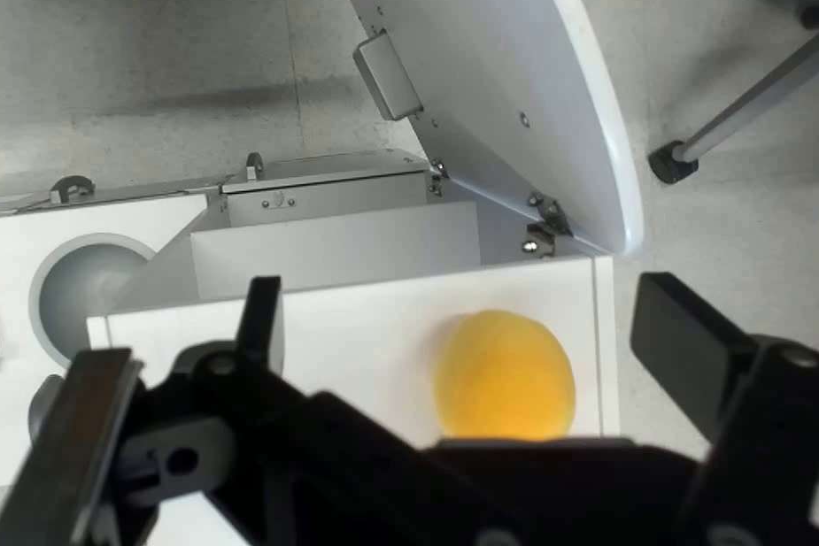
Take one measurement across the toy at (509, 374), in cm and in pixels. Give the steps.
True size ≈ 6.1 cm
Edge pixels: (431, 374), (572, 374)
Size in the image = 572 − 431 = 141 px
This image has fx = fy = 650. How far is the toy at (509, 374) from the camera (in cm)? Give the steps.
Distance from the camera = focal length × true size ÷ size in the image = 650 × 6.1 ÷ 141 = 28.1 cm
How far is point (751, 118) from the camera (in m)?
1.030
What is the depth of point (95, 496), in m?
0.084
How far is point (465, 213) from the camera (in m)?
0.576
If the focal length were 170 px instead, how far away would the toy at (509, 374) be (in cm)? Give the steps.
Distance from the camera = focal length × true size ÷ size in the image = 170 × 6.1 ÷ 141 = 7.4 cm
